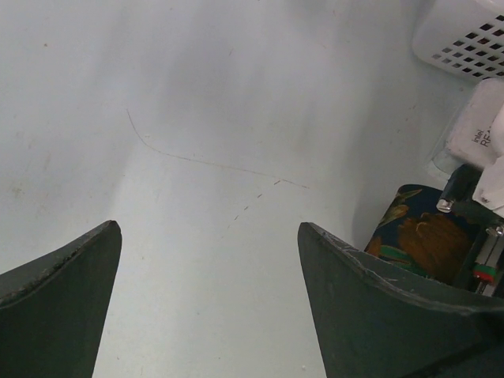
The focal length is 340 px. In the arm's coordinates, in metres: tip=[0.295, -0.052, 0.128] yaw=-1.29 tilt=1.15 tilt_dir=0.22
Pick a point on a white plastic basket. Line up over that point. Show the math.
White plastic basket: at (480, 35)
Going straight down, the gripper lands at: (190, 252)
Gap right in the picture ≈ 0.218 m
Gap up in the picture ≈ 0.159 m
Picture right, in the arm's axes = (cos(yaw), sin(yaw)) = (cos(-1.29), sin(-1.29)) = (0.277, -0.961)
Picture up, in the arm's axes = (-sin(yaw), cos(yaw)) = (0.961, 0.277)
Move = gap right · picture right + gap up · picture up = 0.218 · (0.277, -0.961) + 0.159 · (0.961, 0.277) = (0.213, -0.165) m
Goal = tip + move = (0.295, -0.052) + (0.213, -0.165) = (0.508, -0.217) m
Length of the move = √(0.213² + (-0.165)²) = 0.269 m
Lined up already (within 0.02 m)? 0.269 ≥ 0.02, so no
